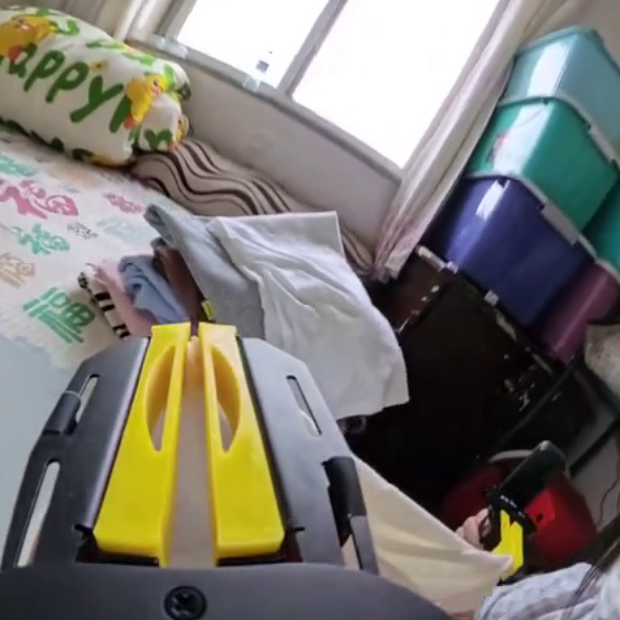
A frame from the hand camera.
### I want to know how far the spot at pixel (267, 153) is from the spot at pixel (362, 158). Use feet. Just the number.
1.4

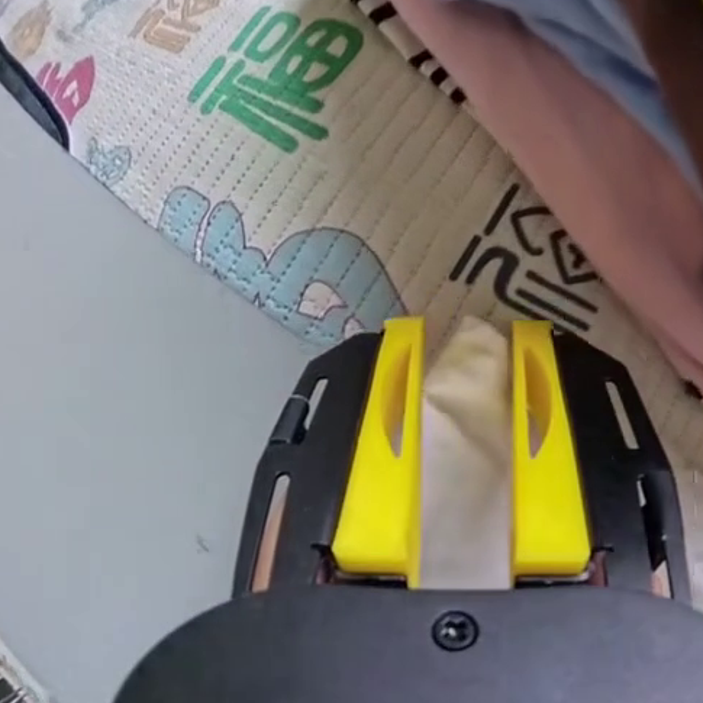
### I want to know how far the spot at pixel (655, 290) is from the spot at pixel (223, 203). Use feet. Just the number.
0.7

